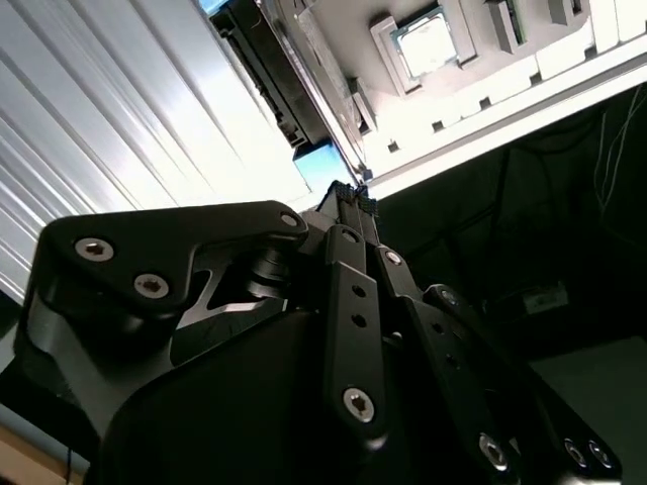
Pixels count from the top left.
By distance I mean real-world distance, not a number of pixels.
Pixel [331, 168] and pixel [168, 297] sit about twelve centimetres from each other.
Looking through the camera, pixel [148, 435] is about five centimetres away.
From where the picture was taken, pixel [331, 168] is about eighteen centimetres away.
